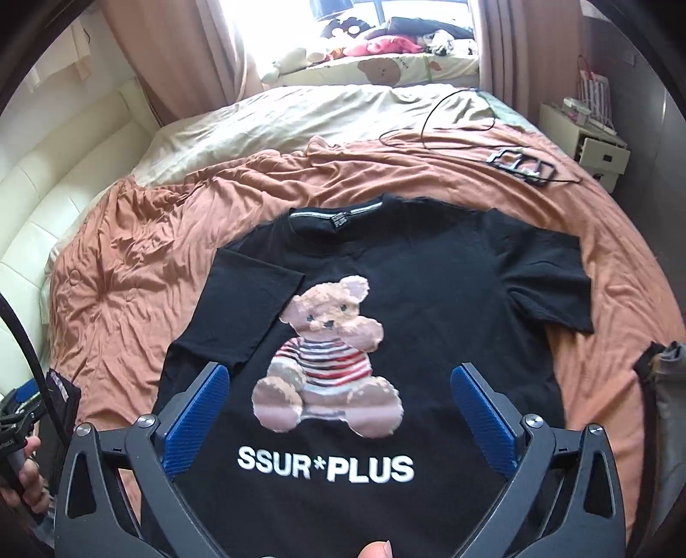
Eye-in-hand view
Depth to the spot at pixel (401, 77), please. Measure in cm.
102.5
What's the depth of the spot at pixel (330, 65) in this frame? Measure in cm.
100.8
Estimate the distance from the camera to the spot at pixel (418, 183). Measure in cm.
49.0
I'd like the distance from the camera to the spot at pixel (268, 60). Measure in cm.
93.7
